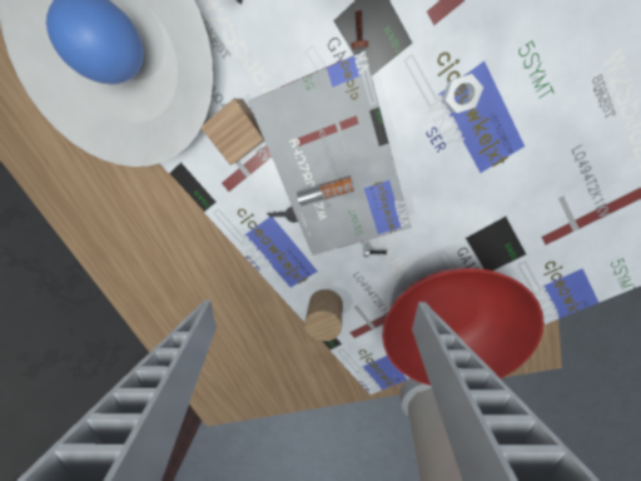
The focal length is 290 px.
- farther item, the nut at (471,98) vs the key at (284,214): key
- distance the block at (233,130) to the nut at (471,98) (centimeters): 20.7
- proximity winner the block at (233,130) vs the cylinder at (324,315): block
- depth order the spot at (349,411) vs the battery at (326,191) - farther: spot at (349,411)
